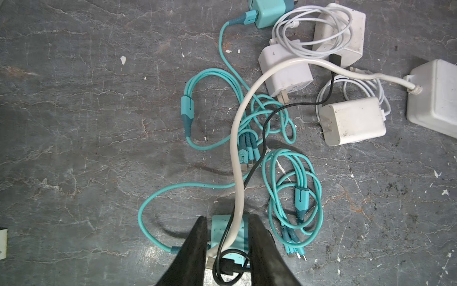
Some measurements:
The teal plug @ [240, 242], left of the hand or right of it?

Right

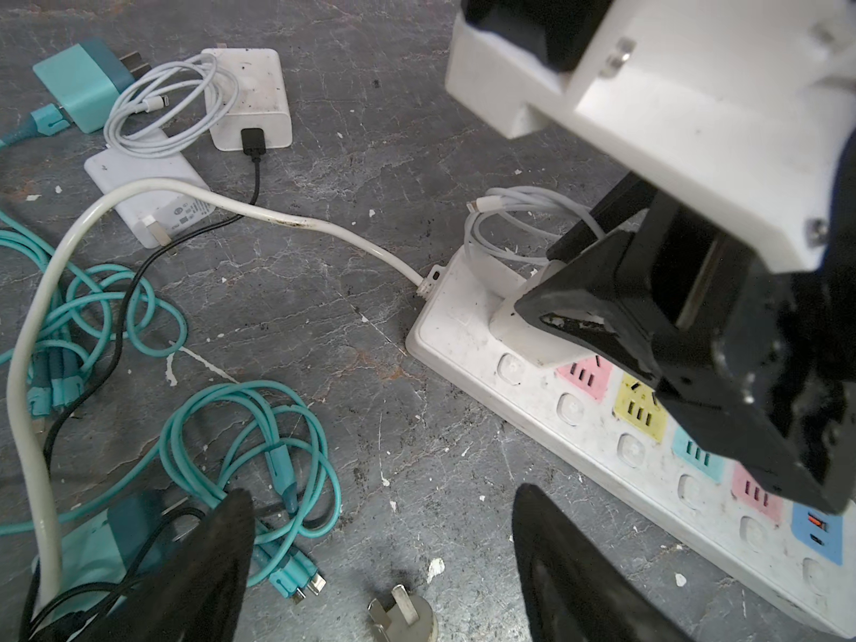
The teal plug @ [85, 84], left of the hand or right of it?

Left

